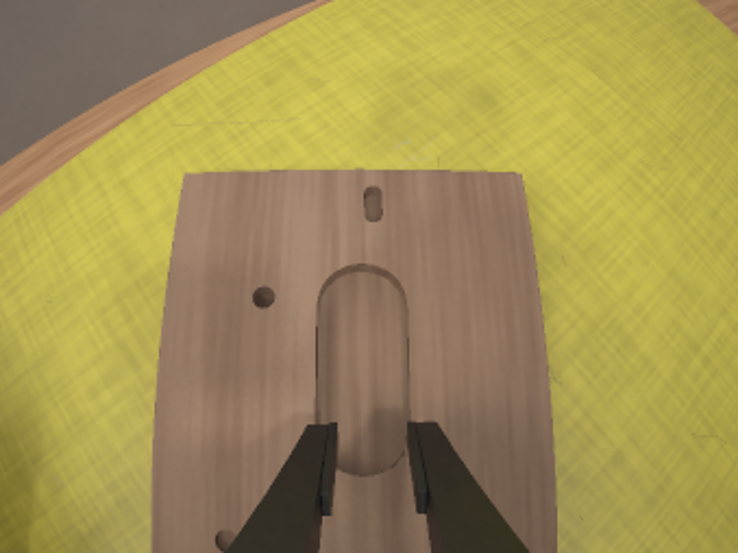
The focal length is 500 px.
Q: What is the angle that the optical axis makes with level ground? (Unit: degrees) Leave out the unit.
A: 70
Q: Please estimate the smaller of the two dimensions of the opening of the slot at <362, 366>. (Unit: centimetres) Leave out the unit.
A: 3
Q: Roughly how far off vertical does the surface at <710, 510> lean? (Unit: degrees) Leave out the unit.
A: 90
